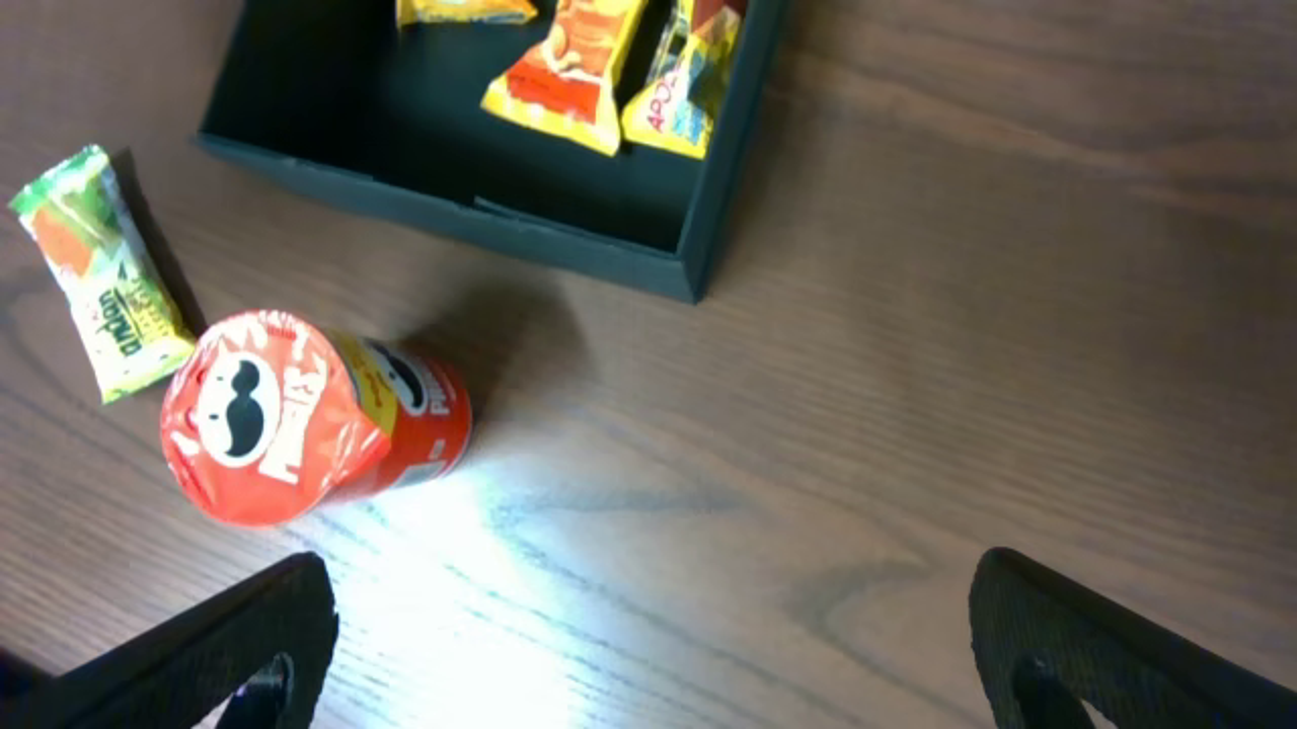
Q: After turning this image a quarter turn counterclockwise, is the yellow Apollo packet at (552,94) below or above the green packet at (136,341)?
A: above
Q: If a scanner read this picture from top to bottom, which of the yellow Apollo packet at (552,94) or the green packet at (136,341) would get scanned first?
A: the yellow Apollo packet
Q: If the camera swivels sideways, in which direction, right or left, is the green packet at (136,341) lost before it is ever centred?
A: right
